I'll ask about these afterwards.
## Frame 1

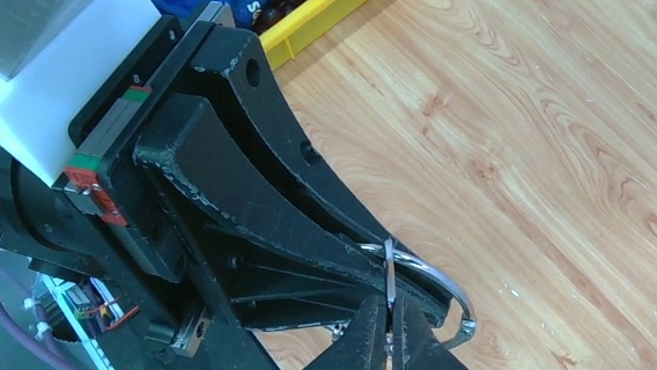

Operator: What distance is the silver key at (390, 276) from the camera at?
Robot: 16.8 cm
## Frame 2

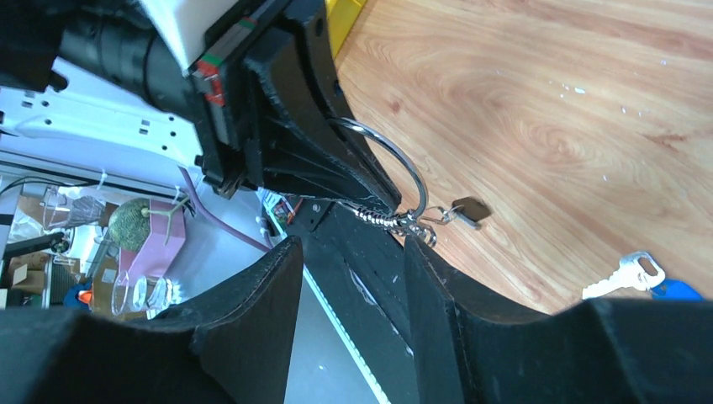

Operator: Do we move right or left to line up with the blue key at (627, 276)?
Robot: Right
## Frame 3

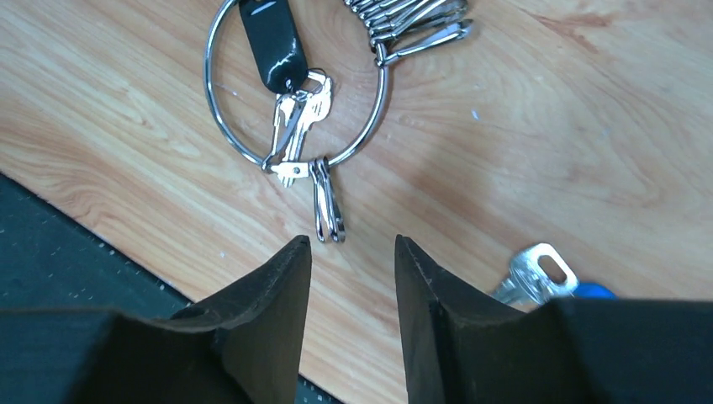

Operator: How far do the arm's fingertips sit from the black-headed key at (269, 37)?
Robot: 9.1 cm
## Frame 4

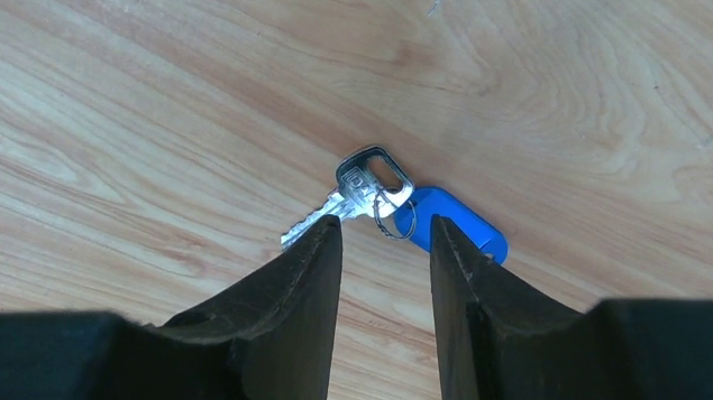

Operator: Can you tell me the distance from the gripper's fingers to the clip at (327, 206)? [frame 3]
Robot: 2.2 cm
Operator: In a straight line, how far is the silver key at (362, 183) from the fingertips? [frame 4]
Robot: 1.6 cm
